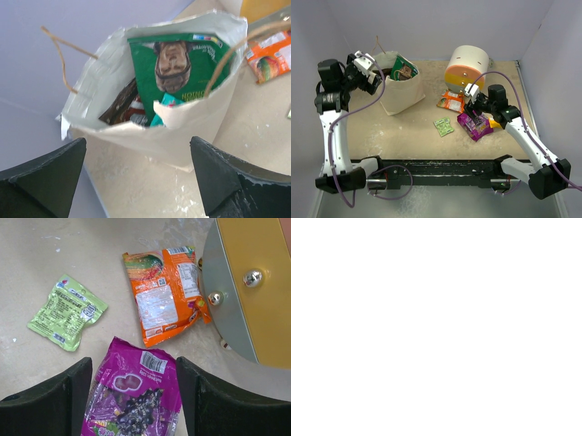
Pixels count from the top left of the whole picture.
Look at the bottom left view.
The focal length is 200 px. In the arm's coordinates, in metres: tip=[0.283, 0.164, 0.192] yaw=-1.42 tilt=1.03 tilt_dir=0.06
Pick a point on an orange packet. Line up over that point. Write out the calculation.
Orange packet: at (167, 292)
Where the gripper would land: (121, 362)
Gap right in the picture: about 0.076 m
Gap up in the picture: about 0.114 m
Picture right, in the arm's axes = (cos(yaw), sin(yaw)) = (cos(-1.42), sin(-1.42)) = (0.150, -0.989)
Picture up, in the arm's axes = (-sin(yaw), cos(yaw)) = (0.989, 0.150)
Move = gap right * picture right + gap up * picture up = 0.076 * (0.150, -0.989) + 0.114 * (0.989, 0.150) = (0.124, -0.058) m
Goal = tip + move = (0.283, 0.164) + (0.124, -0.058) = (0.407, 0.106) m
Distance to move = sqrt(0.124^2 + (-0.058)^2) = 0.137 m
Lined up already (within 0.02 m)? 0.137 >= 0.02, so no
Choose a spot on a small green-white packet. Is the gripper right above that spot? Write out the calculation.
Small green-white packet: at (67, 312)
Where the gripper would land: (121, 362)
Gap right in the picture: about -0.082 m
Gap up in the picture: about 0.079 m
Picture right, in the arm's axes = (cos(yaw), sin(yaw)) = (cos(-1.42), sin(-1.42)) = (0.150, -0.989)
Picture up, in the arm's axes = (-sin(yaw), cos(yaw)) = (0.989, 0.150)
Move = gap right * picture right + gap up * picture up = -0.082 * (0.150, -0.989) + 0.079 * (0.989, 0.150) = (0.066, 0.093) m
Goal = tip + move = (0.283, 0.164) + (0.066, 0.093) = (0.349, 0.257) m
Distance to move = sqrt(0.066^2 + 0.093^2) = 0.114 m
Lined up (within 0.02 m)? 0.114 >= 0.02, so no
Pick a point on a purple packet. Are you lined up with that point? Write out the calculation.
Purple packet: at (134, 407)
Where the gripper would land: (121, 362)
Gap right in the picture: about 0.020 m
Gap up in the picture: about -0.061 m
Picture right, in the arm's axes = (cos(yaw), sin(yaw)) = (cos(-1.42), sin(-1.42)) = (0.150, -0.989)
Picture up, in the arm's axes = (-sin(yaw), cos(yaw)) = (0.989, 0.150)
Move = gap right * picture right + gap up * picture up = 0.020 * (0.150, -0.989) + (-0.061) * (0.989, 0.150) = (-0.057, -0.029) m
Goal = tip + move = (0.283, 0.164) + (-0.057, -0.029) = (0.226, 0.135) m
Distance to move = sqrt((-0.057)^2 + (-0.029)^2) = 0.064 m
Lined up (within 0.02 m)? 0.064 >= 0.02, so no
